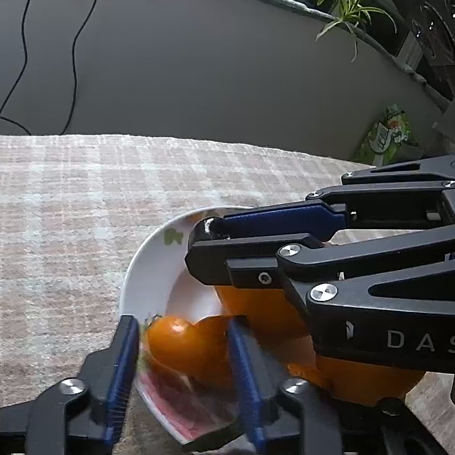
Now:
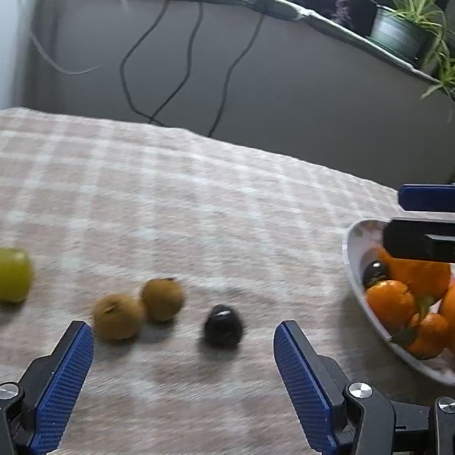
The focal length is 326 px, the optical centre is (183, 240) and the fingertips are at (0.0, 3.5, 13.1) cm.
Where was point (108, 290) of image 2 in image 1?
out of view
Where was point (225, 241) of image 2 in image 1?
out of view
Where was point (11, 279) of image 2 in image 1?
out of view
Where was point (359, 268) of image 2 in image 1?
[171, 295]
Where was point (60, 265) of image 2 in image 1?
out of view
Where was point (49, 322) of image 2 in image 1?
out of view
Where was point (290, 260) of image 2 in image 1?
[65, 297]
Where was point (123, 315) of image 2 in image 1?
out of view
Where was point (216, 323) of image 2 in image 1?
out of view
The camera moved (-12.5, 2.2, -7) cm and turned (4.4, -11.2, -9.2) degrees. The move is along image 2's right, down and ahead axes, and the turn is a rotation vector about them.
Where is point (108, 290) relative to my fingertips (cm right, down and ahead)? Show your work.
Match in image 1: out of view, so can't triangulate
Depth by eye ≈ 19.5 cm
Right of the camera ≈ -4.6 cm
Down from the camera ≈ 3.1 cm
From the fingertips = (right, down, depth) - fingertips = (-4.6, 3.1, 19.5) - (0.0, 3.5, 13.1) = (-4.6, -0.4, 6.4) cm
Between the fingers? no
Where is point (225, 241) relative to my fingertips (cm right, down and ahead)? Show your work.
Match in image 1: out of view, so can't triangulate
Depth by eye ≈ 25.3 cm
Right of the camera = (x - centre x) * depth / focal length = (225 - 183) * 25.3 / 326 = 3.3 cm
Down from the camera = (y - centre y) * depth / focal length = (241 - 240) * 25.3 / 326 = 0.1 cm
From the fingertips = (right, down, depth) - fingertips = (3.3, 0.1, 25.3) - (0.0, 3.5, 13.1) = (3.3, -3.4, 12.2) cm
Between the fingers? no
